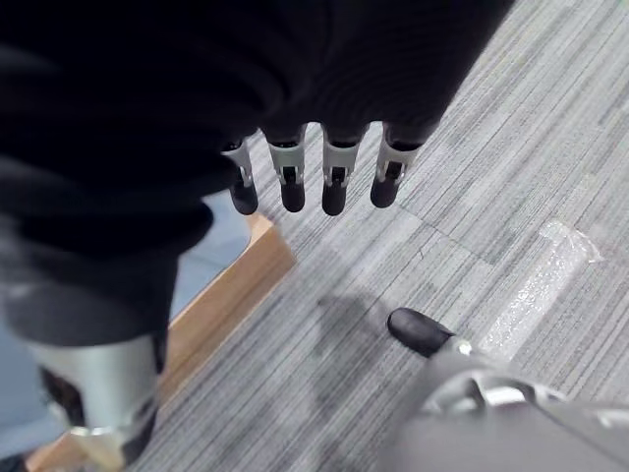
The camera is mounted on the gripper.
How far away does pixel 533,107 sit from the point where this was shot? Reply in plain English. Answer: From where the picture was taken, pixel 533,107 is about 0.651 meters away.
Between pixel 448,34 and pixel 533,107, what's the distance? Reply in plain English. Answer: The distance of pixel 448,34 from pixel 533,107 is about 0.784 meters.
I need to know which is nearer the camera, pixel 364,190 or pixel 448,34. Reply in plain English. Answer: From the camera's viewpoint, the closer of pixel 364,190 and pixel 448,34 is pixel 448,34.
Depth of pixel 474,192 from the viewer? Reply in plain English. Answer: Pixel 474,192 is at a depth of 0.613 meters.
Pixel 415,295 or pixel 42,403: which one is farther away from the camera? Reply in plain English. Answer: Seen from the camera, of pixel 415,295 and pixel 42,403 the further one is pixel 415,295.
